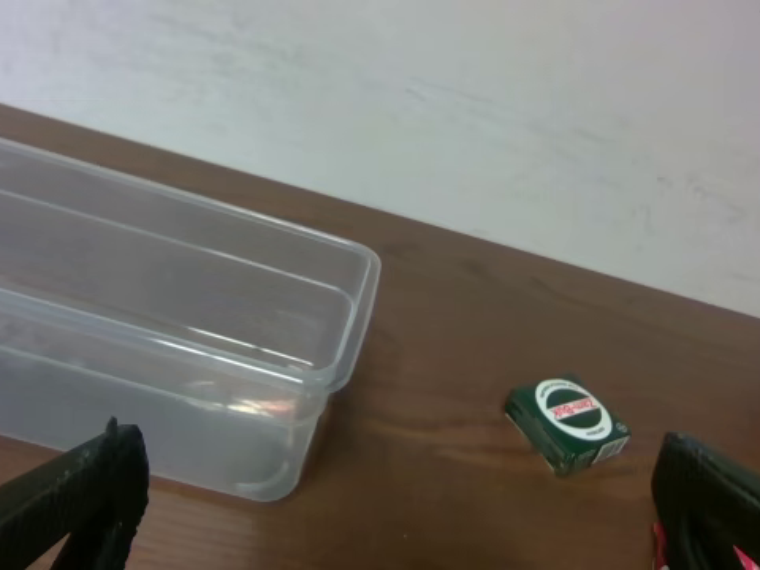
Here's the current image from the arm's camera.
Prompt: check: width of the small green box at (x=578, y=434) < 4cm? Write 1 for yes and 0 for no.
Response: 0

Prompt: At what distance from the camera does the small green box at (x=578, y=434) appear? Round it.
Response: about 34cm

